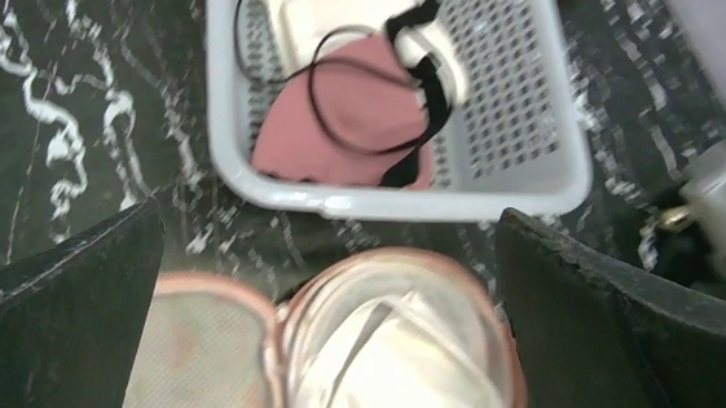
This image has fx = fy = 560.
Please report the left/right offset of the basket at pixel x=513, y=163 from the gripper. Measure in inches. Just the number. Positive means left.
-5.5
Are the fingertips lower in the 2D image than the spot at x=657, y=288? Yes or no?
no
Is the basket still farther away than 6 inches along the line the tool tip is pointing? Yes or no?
yes
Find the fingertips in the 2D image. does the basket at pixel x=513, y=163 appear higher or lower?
higher
